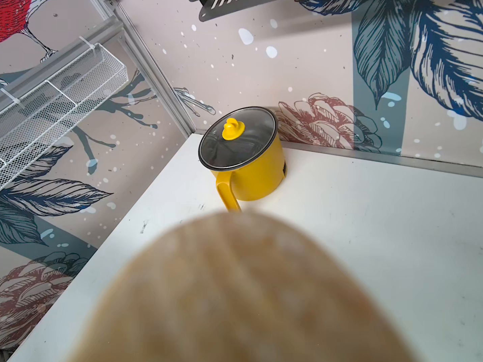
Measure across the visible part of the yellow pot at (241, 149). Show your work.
True size: about 17.3 cm
Opposite edges: (225, 116), (268, 194)
Size in pixels = sqrt((268 - 225)^2 + (194 - 116)^2) = 89 px
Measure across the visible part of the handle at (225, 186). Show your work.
True size: about 7.7 cm
Opposite edges: (222, 171), (231, 210)
Size in pixels = sqrt((231 - 222)^2 + (210 - 171)^2) = 40 px
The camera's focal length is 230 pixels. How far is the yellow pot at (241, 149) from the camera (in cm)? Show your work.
Distance = focal length * true size / size in pixels = 230 * 17.3 / 89 = 44.7 cm
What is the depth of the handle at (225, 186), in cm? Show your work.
Distance = focal length * true size / size in pixels = 230 * 7.7 / 40 = 44.3 cm
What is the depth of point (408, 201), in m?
0.380
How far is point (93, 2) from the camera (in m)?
0.551
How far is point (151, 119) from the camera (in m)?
0.732
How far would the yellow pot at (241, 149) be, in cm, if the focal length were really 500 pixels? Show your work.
Distance = focal length * true size / size in pixels = 500 * 17.3 / 89 = 97.2 cm
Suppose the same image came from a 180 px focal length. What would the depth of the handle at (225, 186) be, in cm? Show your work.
Distance = focal length * true size / size in pixels = 180 * 7.7 / 40 = 34.6 cm
